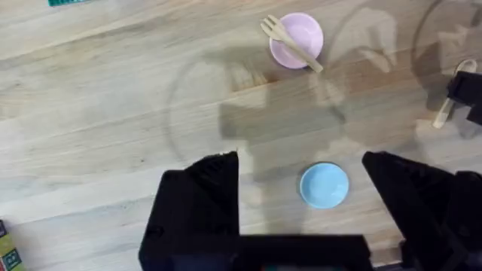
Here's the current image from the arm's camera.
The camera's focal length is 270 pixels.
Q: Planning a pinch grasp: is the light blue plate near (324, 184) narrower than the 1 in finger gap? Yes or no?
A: no
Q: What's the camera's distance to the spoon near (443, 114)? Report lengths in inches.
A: 17.0
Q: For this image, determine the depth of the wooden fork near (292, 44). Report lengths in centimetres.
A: 41.2
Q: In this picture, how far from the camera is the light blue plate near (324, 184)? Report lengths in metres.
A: 0.456
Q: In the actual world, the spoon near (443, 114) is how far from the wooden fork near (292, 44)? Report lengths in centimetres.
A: 26.3
